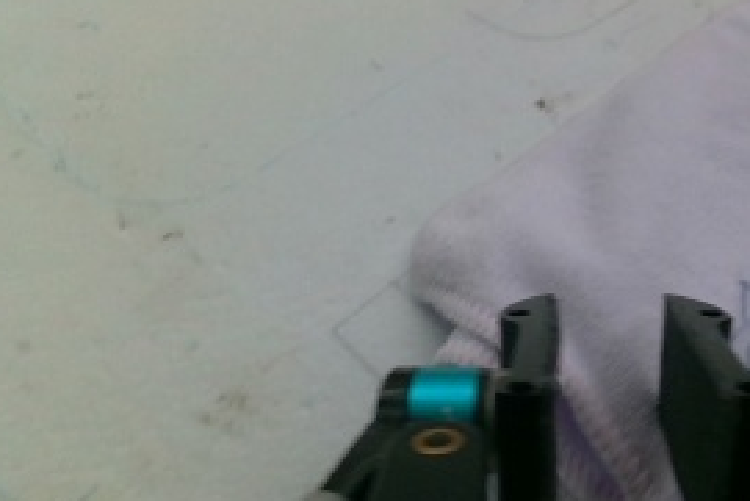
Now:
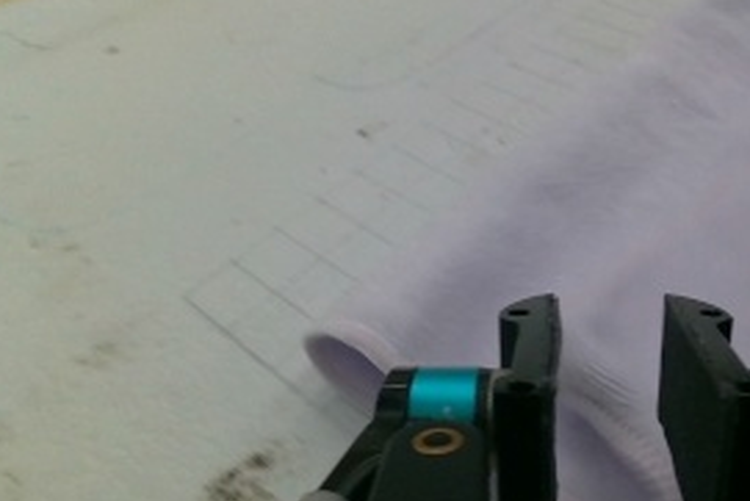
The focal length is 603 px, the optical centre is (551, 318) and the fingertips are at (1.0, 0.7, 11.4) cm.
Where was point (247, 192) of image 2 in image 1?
[399, 175]
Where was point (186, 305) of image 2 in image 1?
[337, 344]
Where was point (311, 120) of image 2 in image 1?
[471, 76]
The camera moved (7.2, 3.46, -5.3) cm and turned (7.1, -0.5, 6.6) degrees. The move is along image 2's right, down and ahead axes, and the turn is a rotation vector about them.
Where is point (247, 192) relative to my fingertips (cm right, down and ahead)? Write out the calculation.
In image 1: (399, 175)
Lens distortion: small
Corrected for the turn = (399, 175) rotated by (-7.1, 0.5, -6.6) degrees = (397, 270)
Parallax in x = 397 - 247 = 150 px
Pixels from centre = 397 - 551 = -154 px
Depth = (focal length * move right - pixels from centre * move ahead) / parallax = (603 * 7.2 - (-154) * (-5.3)) / 150 = (4341.6 - 816.2) / 150 = 3525.4 / 150 = 23.5 cm
Right of the camera = (x - centre x) * depth / focal length = (247 - 551) * 23.5 / 603 = -11.8 cm
Down from the camera = (y - centre y) * depth / focal length = (192 - 318) * 23.5 / 603 = -4.9 cm
Offset = (right, down, depth) - fingertips = (-11.8, -4.9, 23.5) - (1.0, 0.7, 11.4) = (-12.8, -5.6, 12.1) cm
Between the fingers? no
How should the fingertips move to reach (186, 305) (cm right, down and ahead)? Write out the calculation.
In image 1: (337, 344)
Lens distortion: small
Corrected for the turn = (337, 344) rotated by (-7.1, 0.5, -6.6) degrees = (348, 444)
Parallax in x = 348 - 186 = 162 px
Pixels from centre = 348 - 551 = -203 px
Depth = (focal length * move right - pixels from centre * move ahead) / parallax = (603 * 7.2 - (-203) * (-5.3)) / 162 = (4341.6 - 1075.9) / 162 = 3265.7 / 162 = 20.2 cm
Right of the camera = (x - centre x) * depth / focal length = (186 - 551) * 20.2 / 603 = -12.2 cm
Down from the camera = (y - centre y) * depth / focal length = (305 - 318) * 20.2 / 603 = -0.4 cm
Offset = (right, down, depth) - fingertips = (-12.2, -0.4, 20.2) - (1.0, 0.7, 11.4) = (-13.2, -1.1, 8.8) cm
Between the fingers? no
